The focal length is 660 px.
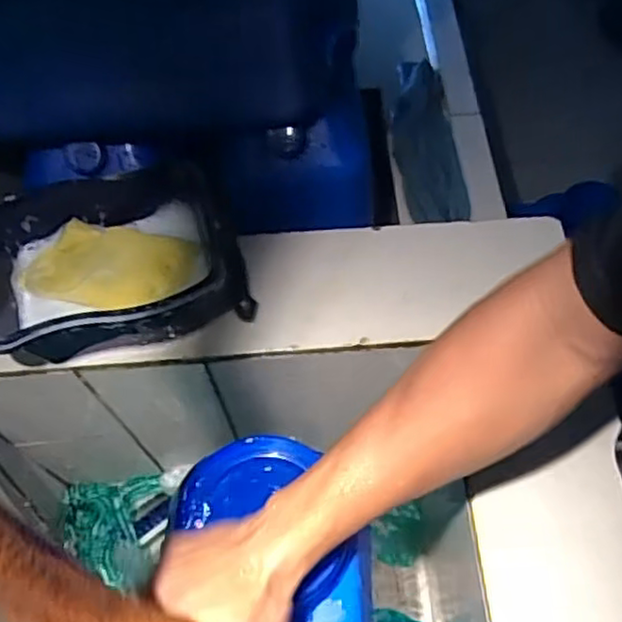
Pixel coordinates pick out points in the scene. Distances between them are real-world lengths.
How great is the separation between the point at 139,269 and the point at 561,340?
1.280 ft

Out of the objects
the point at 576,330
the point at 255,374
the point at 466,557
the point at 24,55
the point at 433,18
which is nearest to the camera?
the point at 576,330

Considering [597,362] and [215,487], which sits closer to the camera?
[597,362]

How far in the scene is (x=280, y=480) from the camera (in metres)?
0.47

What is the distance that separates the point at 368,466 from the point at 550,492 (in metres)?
0.21

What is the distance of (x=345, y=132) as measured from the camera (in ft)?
2.22

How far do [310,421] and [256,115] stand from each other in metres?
0.35

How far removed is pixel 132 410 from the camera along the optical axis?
90.4 cm

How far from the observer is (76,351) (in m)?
0.61

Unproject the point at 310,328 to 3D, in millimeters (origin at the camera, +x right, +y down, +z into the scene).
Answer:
(2, 17, 621)

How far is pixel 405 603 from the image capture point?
2.688 ft

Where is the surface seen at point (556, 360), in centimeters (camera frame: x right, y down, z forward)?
(13.8, 2.8, 36.1)

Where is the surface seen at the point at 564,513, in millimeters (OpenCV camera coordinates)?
(203, 162, 513)

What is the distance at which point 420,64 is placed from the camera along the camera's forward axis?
1.03 m

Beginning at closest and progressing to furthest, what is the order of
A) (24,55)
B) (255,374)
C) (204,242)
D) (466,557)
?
(24,55) < (204,242) < (255,374) < (466,557)

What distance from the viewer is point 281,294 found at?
0.64m

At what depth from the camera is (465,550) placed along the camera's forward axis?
2.779ft

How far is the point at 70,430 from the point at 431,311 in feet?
1.42

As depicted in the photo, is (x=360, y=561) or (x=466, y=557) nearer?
(x=360, y=561)

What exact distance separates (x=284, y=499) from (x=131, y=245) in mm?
315

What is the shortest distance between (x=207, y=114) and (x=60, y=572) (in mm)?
429

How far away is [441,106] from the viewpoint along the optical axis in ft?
3.21

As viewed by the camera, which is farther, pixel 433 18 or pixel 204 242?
pixel 433 18
